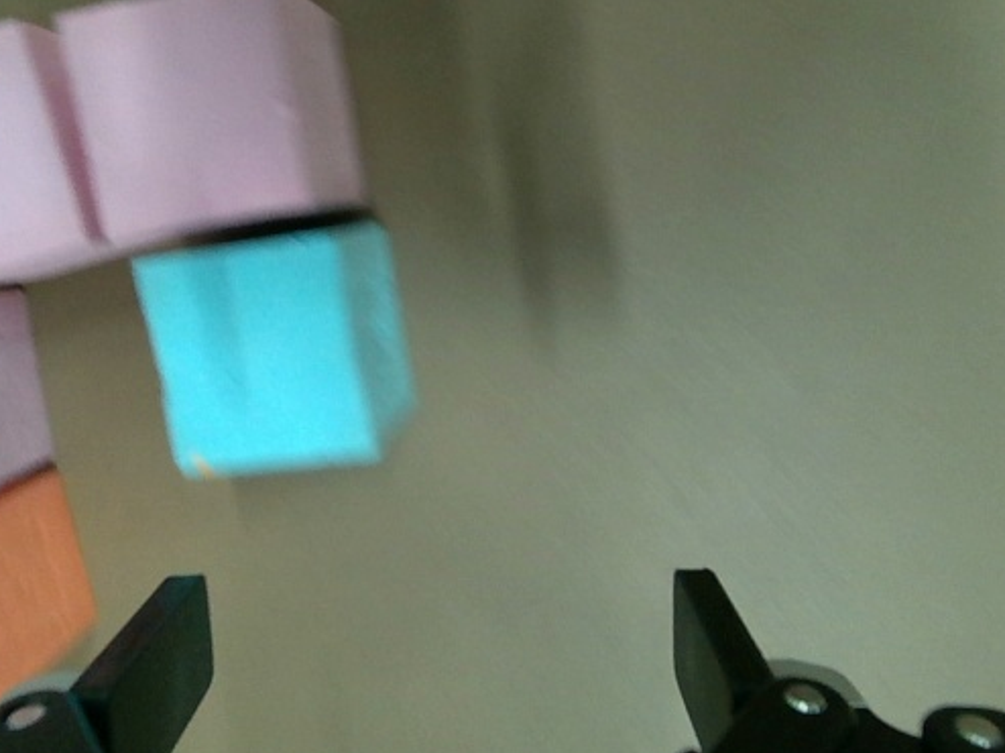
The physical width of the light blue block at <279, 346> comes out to 77 millimeters.
